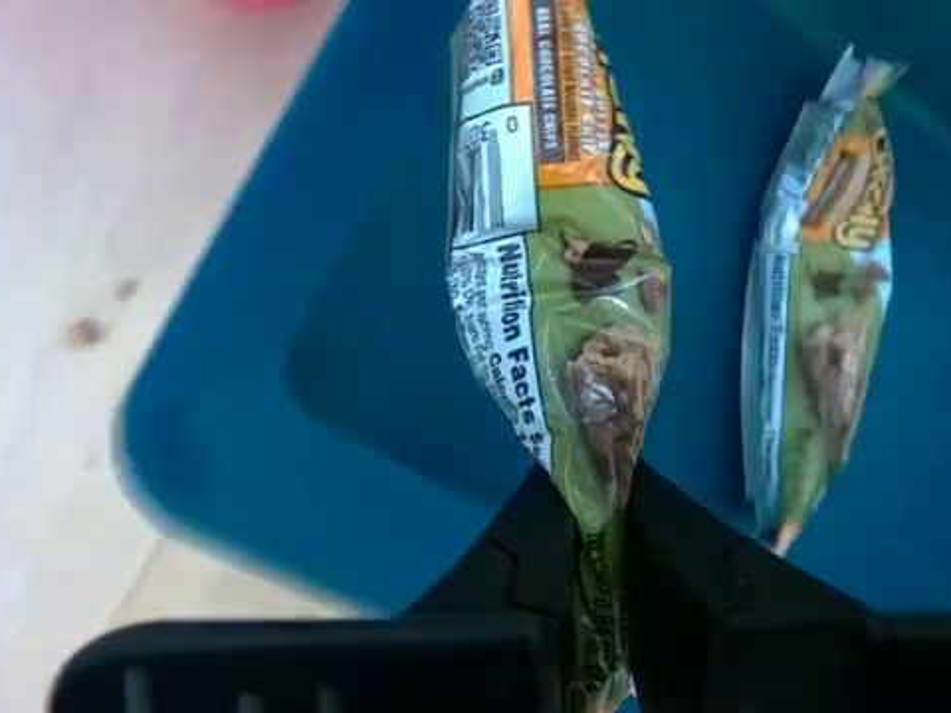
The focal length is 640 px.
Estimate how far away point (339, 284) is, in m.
0.169
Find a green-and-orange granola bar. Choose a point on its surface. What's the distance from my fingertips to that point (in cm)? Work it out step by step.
Where the fingertips would meet: pixel (582, 475), depth ~ 11.0 cm
Green-and-orange granola bar: pixel (559, 258), depth ~ 8.7 cm
Ahead = object depth - fingertip depth = 8.7 - 11.0 = -2.3 cm
Right of the fingertips ~ -0.5 cm
Down from the fingertips ~ -3.3 cm
Total distance = sqrt(ahead**2 + right**2 + down**2) = sqrt((-2.3)**2 + (-0.5)**2 + (-3.3)**2) = 4.1 cm
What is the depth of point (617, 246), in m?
0.089
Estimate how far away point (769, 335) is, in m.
0.169
